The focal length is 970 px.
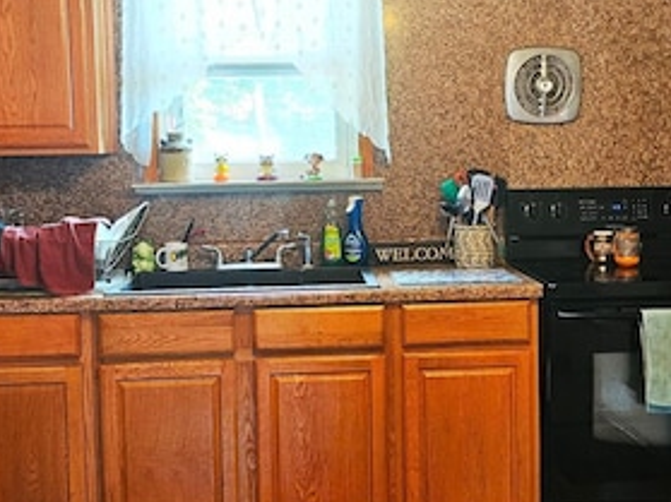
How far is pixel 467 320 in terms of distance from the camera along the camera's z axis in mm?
2956

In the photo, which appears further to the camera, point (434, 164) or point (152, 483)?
point (434, 164)

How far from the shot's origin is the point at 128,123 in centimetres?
344

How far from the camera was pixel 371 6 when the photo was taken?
3.46m

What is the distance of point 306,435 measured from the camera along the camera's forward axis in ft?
9.77

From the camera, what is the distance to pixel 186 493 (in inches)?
117

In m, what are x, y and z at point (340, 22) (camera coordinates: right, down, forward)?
(0.02, -0.82, 3.45)

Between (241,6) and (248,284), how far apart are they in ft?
3.22

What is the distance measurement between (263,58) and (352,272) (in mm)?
850

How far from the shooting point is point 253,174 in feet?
11.7

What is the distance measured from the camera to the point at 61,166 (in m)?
3.46

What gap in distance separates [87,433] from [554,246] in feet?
5.65

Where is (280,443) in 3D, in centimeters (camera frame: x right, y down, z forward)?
(-17, 58, 298)

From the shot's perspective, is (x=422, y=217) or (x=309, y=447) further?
(x=422, y=217)

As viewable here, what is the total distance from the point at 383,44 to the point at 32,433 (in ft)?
5.77

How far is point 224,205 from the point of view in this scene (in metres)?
3.52

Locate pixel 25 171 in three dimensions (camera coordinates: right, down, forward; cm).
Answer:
(-109, -28, 345)

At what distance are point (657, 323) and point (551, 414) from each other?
0.43 metres

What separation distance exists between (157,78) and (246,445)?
1.33 metres

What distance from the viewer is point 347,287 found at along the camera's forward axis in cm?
305
